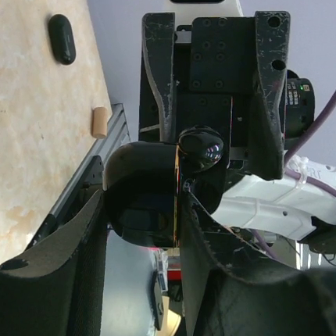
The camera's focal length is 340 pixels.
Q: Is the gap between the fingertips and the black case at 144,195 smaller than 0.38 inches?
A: Nope.
